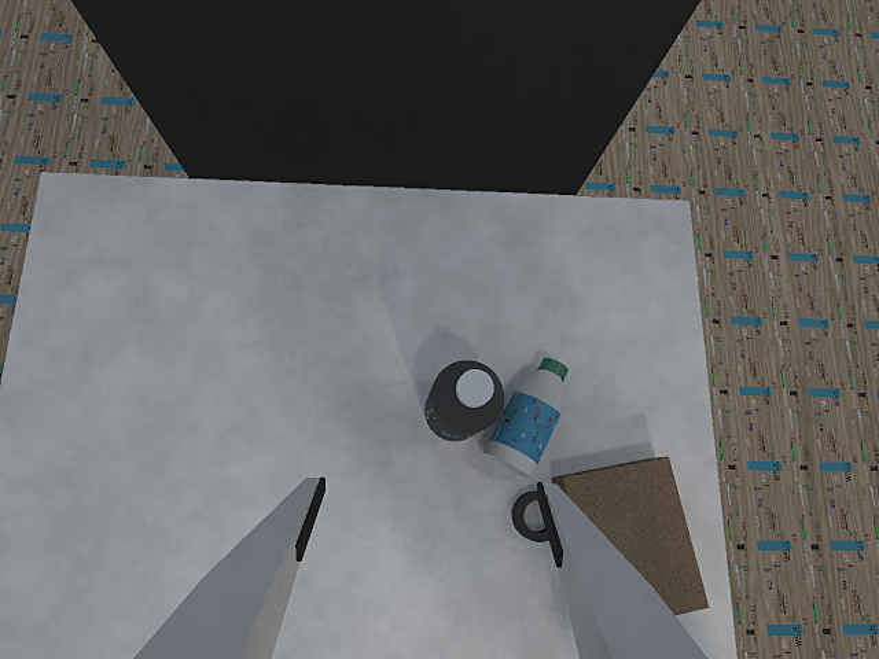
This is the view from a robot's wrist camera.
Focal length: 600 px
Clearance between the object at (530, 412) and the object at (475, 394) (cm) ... 1.2
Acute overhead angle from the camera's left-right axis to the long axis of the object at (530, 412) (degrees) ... 62
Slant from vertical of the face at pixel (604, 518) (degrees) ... 90
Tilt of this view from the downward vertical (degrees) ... 15
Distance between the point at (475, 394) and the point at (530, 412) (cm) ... 13.6
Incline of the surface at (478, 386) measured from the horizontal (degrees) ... 0
